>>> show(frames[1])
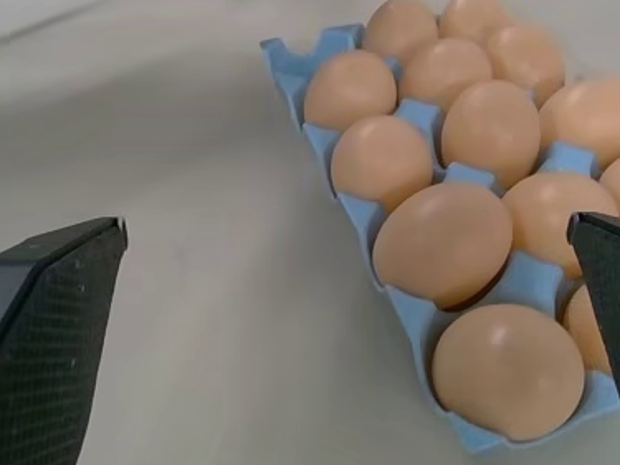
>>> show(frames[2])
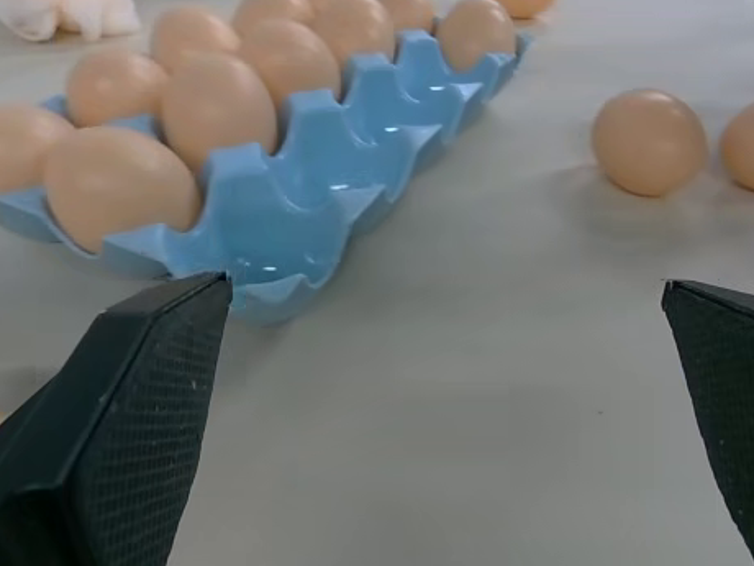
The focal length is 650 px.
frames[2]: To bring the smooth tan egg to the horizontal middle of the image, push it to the right.
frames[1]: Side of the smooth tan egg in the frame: right.
